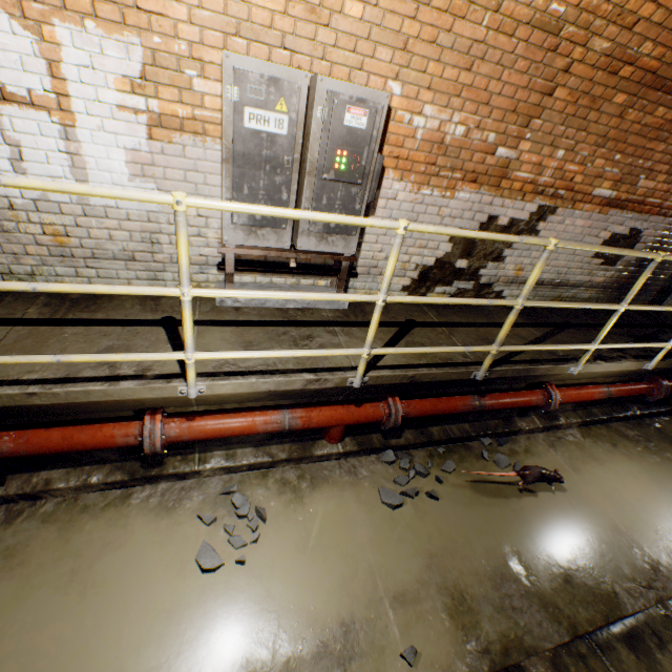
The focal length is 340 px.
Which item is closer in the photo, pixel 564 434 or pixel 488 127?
pixel 488 127

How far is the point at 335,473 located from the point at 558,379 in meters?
2.86

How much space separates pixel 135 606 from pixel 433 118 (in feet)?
14.1

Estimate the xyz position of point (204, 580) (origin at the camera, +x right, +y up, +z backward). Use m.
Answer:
(-0.88, -1.62, -2.23)

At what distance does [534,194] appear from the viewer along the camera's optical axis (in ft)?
12.5

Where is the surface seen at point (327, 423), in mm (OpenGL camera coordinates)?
(-79, -775, -2969)

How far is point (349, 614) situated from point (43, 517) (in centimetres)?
222

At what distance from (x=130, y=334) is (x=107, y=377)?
0.51 meters

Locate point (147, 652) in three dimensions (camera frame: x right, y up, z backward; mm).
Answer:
(-1068, -1794, -1904)

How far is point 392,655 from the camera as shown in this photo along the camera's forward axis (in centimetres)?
209

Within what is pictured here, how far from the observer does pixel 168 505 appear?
2580 millimetres

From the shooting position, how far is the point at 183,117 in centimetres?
256

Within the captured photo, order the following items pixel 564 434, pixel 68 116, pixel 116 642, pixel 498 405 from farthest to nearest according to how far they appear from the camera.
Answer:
pixel 564 434 > pixel 498 405 > pixel 68 116 > pixel 116 642

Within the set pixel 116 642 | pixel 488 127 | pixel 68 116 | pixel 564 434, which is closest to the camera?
pixel 116 642

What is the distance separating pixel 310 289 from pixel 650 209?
4.64 metres

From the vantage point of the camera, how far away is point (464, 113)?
3.06 metres

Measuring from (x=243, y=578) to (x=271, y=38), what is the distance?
148 inches

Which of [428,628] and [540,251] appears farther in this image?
[540,251]

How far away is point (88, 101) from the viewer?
2.36 m

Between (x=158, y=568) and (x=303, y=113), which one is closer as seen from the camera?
(x=158, y=568)

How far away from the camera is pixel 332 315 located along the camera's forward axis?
3.47 m

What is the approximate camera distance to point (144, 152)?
2.63 metres

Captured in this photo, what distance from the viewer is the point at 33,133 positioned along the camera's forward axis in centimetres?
239
